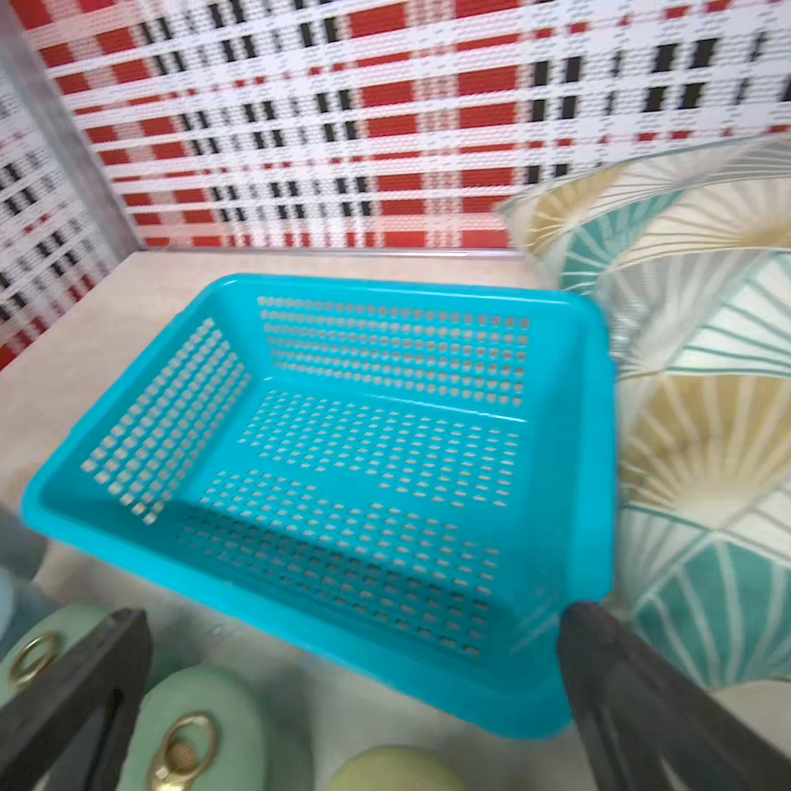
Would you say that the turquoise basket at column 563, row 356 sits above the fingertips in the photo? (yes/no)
Yes.

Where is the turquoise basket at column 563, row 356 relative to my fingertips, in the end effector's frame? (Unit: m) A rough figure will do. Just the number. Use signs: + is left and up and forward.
(-0.16, -0.04, 0.25)

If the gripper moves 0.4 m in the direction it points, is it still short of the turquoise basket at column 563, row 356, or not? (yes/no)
No.

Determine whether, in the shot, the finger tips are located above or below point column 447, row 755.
Above.

